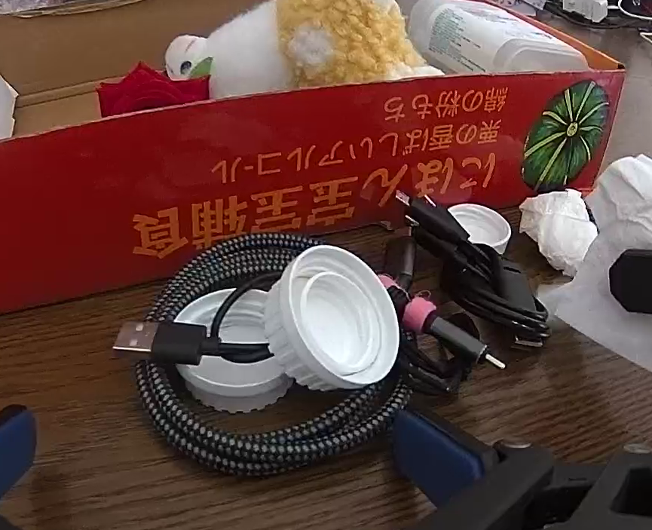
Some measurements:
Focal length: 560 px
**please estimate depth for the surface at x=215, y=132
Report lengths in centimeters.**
approximately 17.6 centimeters

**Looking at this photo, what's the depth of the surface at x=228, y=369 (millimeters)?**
approximately 160 millimeters

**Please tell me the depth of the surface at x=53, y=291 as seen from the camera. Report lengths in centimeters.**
approximately 19.0 centimeters

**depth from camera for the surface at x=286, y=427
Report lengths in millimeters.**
approximately 163 millimeters

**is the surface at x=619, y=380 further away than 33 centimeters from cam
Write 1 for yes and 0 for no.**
0

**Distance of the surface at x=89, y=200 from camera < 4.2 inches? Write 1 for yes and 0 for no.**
0

